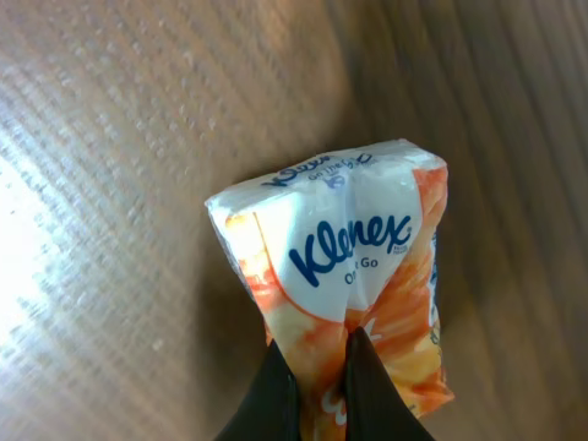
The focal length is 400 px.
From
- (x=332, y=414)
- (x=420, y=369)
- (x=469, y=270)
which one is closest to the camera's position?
(x=332, y=414)

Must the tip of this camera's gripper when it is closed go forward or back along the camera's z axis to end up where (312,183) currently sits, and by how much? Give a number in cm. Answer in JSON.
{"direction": "back", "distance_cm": 1.8}

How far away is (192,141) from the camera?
0.316ft

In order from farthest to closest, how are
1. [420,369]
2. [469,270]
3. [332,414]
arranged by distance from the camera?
[469,270] → [420,369] → [332,414]

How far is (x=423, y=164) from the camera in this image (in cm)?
8.3

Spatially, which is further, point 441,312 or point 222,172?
point 441,312

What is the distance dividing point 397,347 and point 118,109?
86 millimetres

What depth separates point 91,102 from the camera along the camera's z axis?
0.293 ft

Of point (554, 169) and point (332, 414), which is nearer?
point (332, 414)

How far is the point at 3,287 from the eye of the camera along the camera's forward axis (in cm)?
9.2

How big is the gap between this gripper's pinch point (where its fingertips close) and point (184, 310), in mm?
35

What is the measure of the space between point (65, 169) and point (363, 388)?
7.8 cm

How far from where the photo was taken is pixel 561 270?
137 millimetres

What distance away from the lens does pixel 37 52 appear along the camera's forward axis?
85mm

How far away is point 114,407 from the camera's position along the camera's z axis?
0.103 m

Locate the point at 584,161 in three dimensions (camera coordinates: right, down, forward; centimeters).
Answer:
(10.0, -2.0, 13.1)

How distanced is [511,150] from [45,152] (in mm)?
127

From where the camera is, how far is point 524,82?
4.67 inches

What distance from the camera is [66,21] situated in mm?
85

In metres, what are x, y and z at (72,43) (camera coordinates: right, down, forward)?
(-0.047, -0.038, 0.086)

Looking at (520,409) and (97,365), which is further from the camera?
(520,409)

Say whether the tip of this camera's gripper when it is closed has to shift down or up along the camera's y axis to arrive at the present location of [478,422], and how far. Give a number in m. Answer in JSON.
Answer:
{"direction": "down", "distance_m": 0.038}

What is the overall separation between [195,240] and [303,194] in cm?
3.8

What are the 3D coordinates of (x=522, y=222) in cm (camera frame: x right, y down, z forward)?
(7.6, 0.1, 12.8)

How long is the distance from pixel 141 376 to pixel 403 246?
7.4 cm

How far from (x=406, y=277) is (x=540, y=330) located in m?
0.085

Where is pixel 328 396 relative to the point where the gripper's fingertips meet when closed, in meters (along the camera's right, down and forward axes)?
(0.003, 0.001, -0.015)
